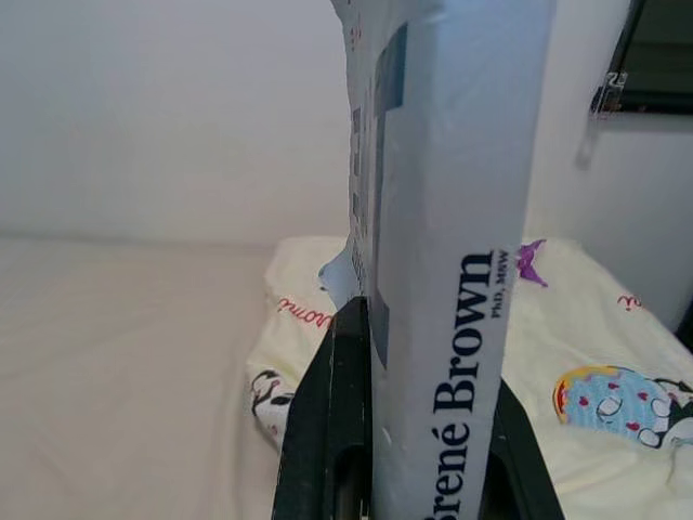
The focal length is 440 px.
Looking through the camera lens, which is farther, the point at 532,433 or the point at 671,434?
the point at 671,434

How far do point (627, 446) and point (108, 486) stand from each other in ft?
1.852

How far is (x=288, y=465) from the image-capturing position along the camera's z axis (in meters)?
0.062

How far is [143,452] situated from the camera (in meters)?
0.525

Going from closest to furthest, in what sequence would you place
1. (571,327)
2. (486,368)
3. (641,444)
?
(486,368)
(641,444)
(571,327)

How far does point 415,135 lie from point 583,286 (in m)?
0.832

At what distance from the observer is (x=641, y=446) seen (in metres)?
0.488

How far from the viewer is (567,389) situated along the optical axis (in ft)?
1.915

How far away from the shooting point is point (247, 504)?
47.6 centimetres

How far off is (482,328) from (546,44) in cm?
3.3

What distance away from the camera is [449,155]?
1.94 inches

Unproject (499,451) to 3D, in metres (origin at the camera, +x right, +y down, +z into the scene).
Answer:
(0.023, 0.029, 0.066)

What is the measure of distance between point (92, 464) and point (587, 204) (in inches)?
38.12

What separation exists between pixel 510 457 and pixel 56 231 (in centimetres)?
106.7

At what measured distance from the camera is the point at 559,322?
70.5cm

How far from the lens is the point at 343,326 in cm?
8.5

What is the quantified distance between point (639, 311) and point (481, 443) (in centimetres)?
80.1

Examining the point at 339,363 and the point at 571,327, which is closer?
the point at 339,363

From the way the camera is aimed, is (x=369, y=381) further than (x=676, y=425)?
No

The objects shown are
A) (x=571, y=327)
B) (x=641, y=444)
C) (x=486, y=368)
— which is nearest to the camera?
(x=486, y=368)

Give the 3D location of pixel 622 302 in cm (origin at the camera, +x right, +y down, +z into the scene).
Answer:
(46.0, 7.8, 73.3)

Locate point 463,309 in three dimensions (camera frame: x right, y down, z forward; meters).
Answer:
(0.015, 0.007, 0.056)

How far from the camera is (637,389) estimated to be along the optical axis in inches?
22.80
